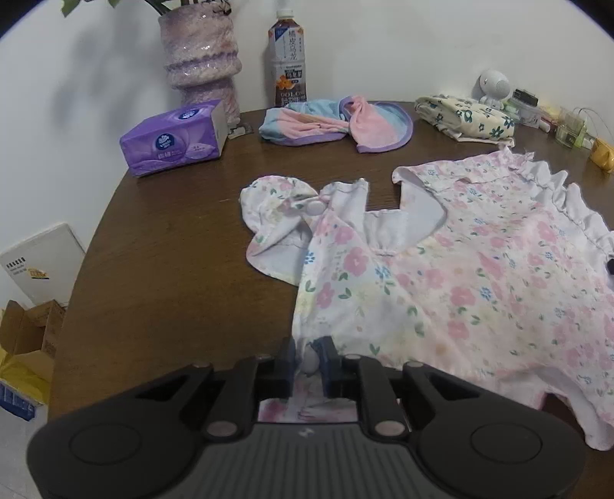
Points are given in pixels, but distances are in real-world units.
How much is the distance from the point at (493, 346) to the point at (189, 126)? 38.6 cm.
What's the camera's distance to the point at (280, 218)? 23.4 cm.
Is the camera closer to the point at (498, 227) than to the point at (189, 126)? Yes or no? Yes.
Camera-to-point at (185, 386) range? 7.6 cm.
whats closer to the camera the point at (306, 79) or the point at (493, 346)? The point at (493, 346).
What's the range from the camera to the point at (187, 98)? 38.4 cm.
